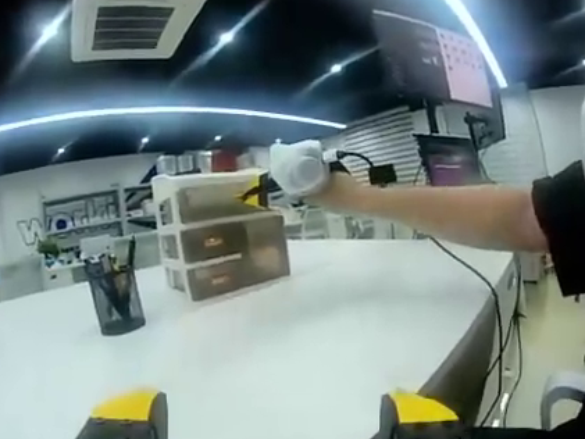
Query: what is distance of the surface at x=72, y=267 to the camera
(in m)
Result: 2.13
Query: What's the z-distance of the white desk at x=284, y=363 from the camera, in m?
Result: 0.26
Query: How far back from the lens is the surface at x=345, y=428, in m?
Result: 0.15
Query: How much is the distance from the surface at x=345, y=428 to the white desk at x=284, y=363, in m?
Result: 0.11
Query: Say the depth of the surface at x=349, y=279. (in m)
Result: 0.54
